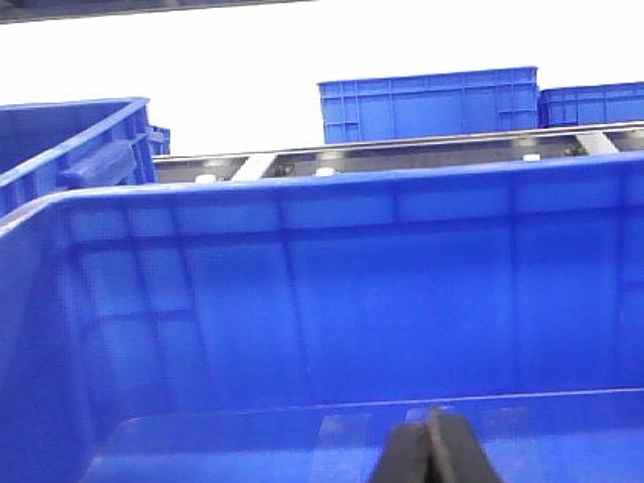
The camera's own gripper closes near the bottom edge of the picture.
1. Distance between end-effector fingertips and the box seen at 390,195? (Unit: cm) Round it. Digits only.
34
